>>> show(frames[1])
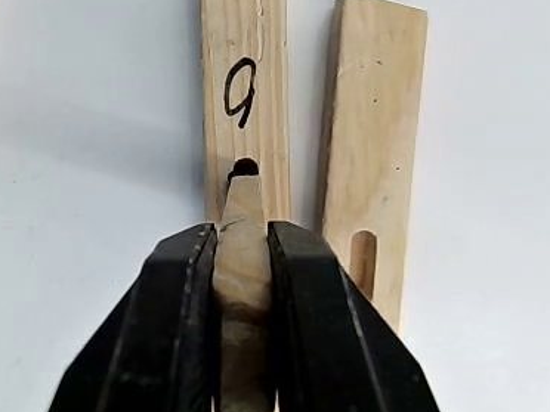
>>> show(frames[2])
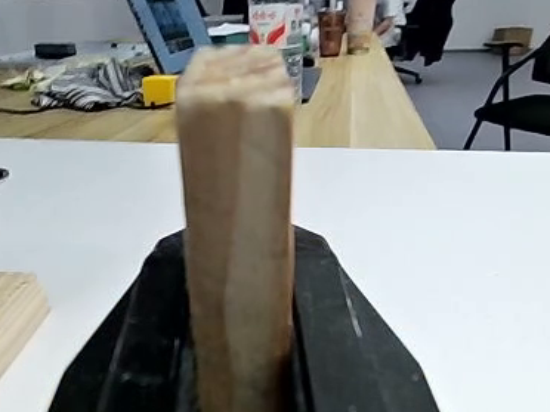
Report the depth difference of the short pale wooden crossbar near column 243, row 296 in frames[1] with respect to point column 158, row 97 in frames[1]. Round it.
-11 cm
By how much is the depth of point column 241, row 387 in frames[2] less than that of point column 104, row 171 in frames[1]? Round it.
12 cm
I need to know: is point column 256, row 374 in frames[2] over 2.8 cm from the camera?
yes
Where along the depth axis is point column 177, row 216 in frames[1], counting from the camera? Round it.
18 cm
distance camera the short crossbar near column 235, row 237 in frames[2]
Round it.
6 cm
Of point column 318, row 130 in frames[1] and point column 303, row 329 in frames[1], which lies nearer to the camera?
point column 303, row 329 in frames[1]
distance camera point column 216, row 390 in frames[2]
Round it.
6 cm
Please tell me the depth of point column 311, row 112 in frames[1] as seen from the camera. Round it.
19 cm
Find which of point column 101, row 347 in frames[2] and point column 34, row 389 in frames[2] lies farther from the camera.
point column 34, row 389 in frames[2]
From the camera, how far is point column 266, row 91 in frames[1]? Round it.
17 cm
